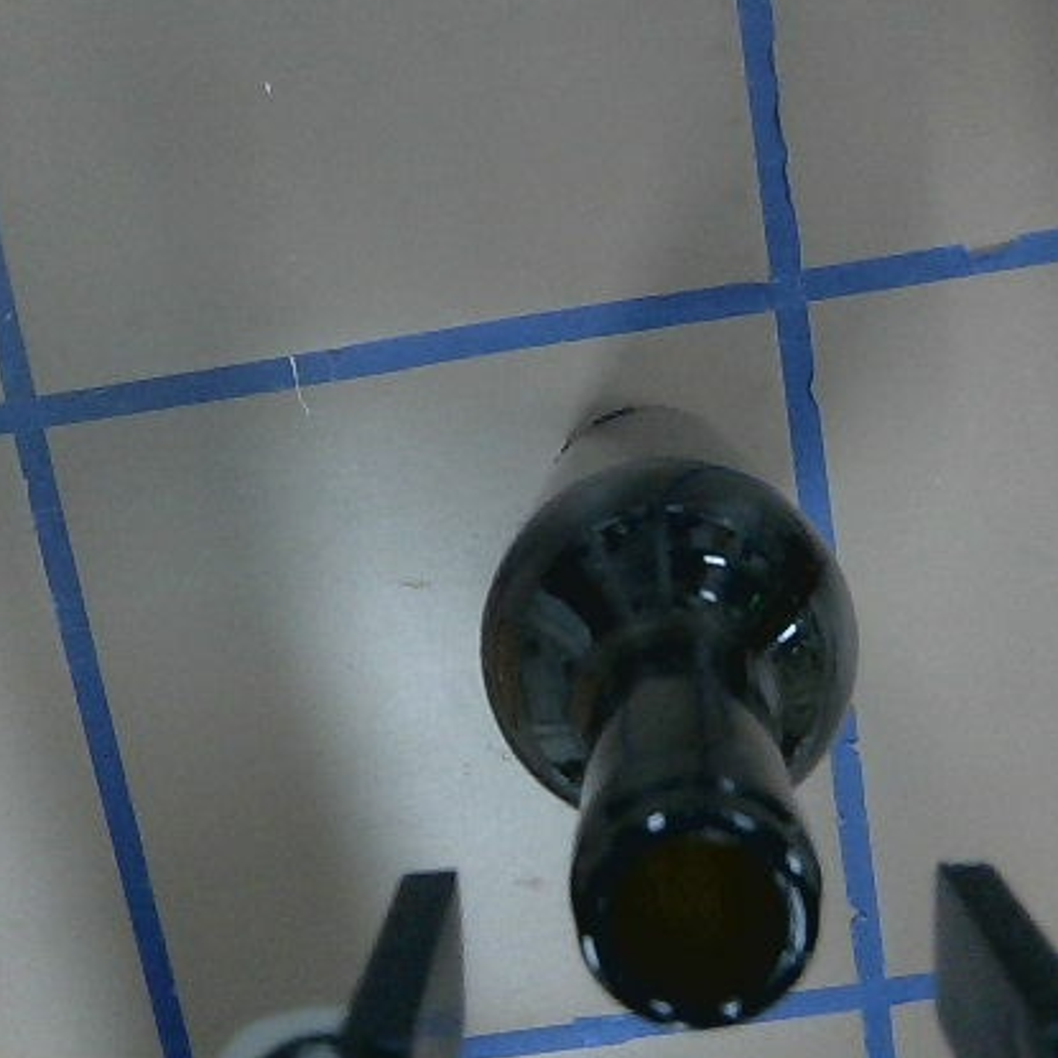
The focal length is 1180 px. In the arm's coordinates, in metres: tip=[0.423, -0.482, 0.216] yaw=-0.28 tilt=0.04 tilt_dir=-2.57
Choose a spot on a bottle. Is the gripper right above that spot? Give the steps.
Bottle: at (666, 618)
Where the gripper would land: (696, 924)
Gap right in the picture ≈ -0.003 m
Gap up in the picture ≈ 0.032 m
Picture right, in the arm's axes = (cos(yaw), sin(yaw)) = (cos(-0.28), sin(-0.28)) = (0.961, -0.276)
Picture up, in the arm's axes = (-sin(yaw), cos(yaw)) = (0.276, 0.961)
Move = gap right · picture right + gap up · picture up = -0.003 · (0.961, -0.276) + 0.032 · (0.276, 0.961) = (0.006, 0.032) m
Goal = tip + move = (0.423, -0.482) + (0.006, 0.032) = (0.429, -0.450) m
Distance to move = √(0.006² + 0.032²) = 0.033 m
Lined up (within 0.02 m)? 0.033 ≥ 0.02, so no
